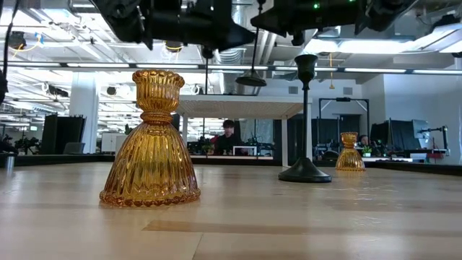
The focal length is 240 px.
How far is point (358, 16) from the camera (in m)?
0.410
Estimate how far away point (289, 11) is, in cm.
40.5
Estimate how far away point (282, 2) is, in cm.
39.4
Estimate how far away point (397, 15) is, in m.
0.401
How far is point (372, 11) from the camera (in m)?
0.414
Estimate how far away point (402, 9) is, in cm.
39.1
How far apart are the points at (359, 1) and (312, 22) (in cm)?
8.0
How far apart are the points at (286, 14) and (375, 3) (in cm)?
15.3
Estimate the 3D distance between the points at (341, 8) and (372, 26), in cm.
7.7
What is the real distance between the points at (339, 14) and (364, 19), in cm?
4.3
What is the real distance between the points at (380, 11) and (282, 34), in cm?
17.5
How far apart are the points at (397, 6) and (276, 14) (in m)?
0.200
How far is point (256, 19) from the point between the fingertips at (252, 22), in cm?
1.5
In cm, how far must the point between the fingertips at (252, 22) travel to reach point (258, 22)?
2.1
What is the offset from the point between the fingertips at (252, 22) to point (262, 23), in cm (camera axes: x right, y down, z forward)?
1.9, 1.1, -2.2
